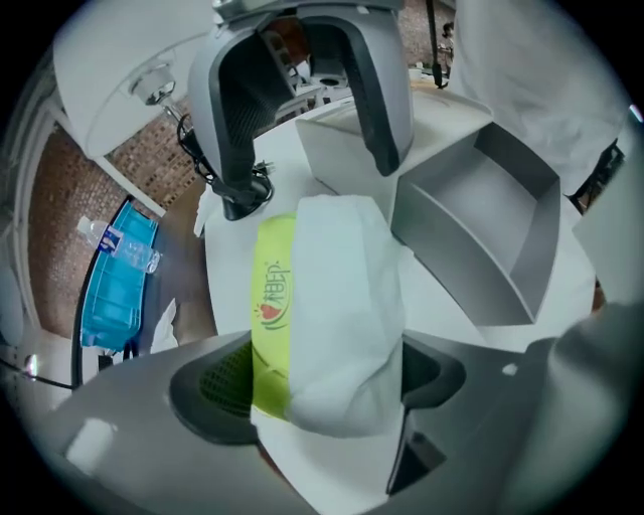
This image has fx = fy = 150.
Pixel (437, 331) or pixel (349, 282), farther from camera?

Pixel (437, 331).

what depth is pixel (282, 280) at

0.088 metres.

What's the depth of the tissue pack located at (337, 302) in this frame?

0.073 metres.

